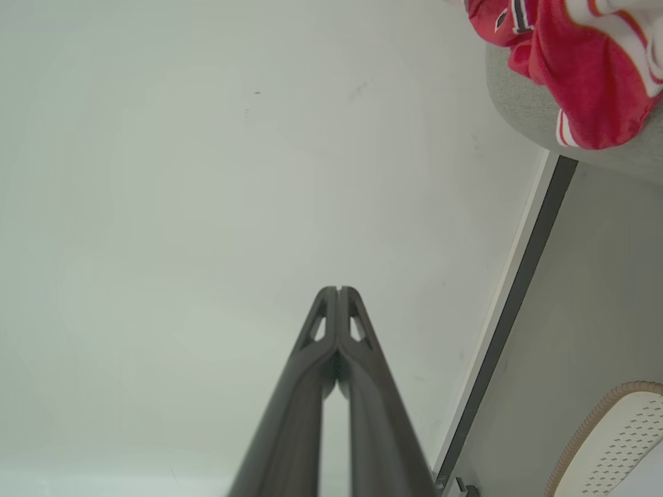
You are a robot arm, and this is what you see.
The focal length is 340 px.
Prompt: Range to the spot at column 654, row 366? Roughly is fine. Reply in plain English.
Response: Seen from the camera, the spot at column 654, row 366 lies at a depth of 44 cm.

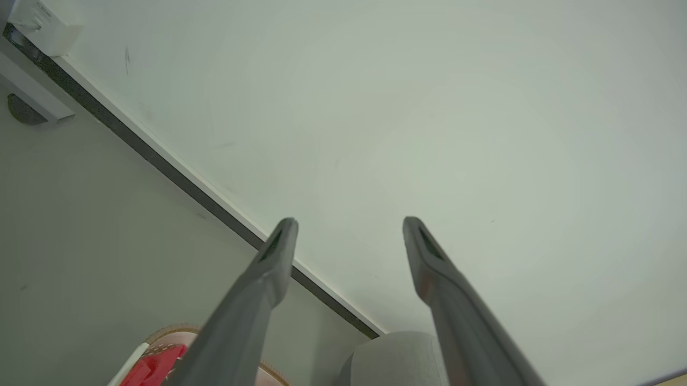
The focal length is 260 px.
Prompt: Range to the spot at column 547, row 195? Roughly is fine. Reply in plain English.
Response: Seen from the camera, the spot at column 547, row 195 lies at a depth of 68 cm.

